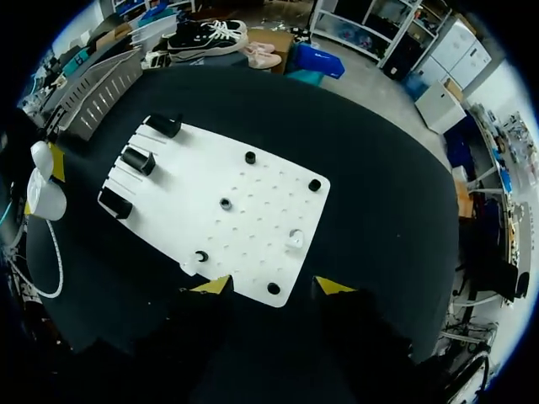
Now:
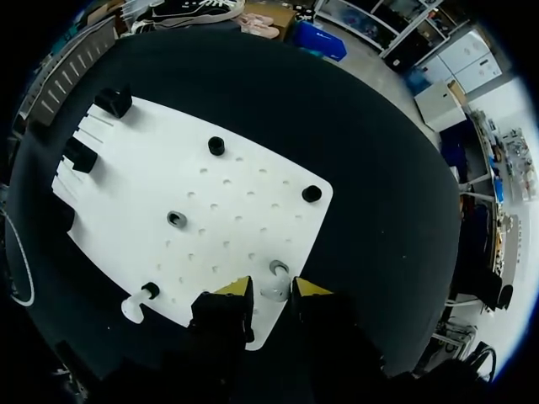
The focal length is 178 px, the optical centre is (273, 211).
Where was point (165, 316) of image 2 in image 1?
[209, 278]
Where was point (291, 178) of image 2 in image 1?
[301, 176]
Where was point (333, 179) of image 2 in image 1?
[332, 177]
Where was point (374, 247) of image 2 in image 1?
[368, 226]
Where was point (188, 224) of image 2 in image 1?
[233, 207]
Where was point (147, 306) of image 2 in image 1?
[193, 274]
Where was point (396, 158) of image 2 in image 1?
[382, 159]
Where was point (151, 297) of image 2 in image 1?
[202, 260]
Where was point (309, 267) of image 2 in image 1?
[316, 241]
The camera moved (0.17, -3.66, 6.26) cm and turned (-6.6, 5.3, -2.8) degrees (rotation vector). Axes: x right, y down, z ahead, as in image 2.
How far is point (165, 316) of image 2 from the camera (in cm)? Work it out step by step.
Match in image 1: (209, 278)
Lens distortion: too large to triangulate
Depth ≈ 10.5 cm
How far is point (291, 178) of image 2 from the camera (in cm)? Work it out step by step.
Match in image 1: (301, 176)
Lens distortion: small
Corrected for the turn = (301, 176) rotated by (6.6, -5.3, 2.8) degrees = (287, 156)
Parallax in y = 156 - 178 = -22 px
Pixels from centre = 156 - 211 = -55 px
Depth = (focal length * move down - pixels from centre * move ahead) / parallax = (178 * (-3.66) - (-55) * 6.26) / (-22) = (-651.48 - (-344.3)) / (-22) = -307.18 / (-22) = 14.0 cm
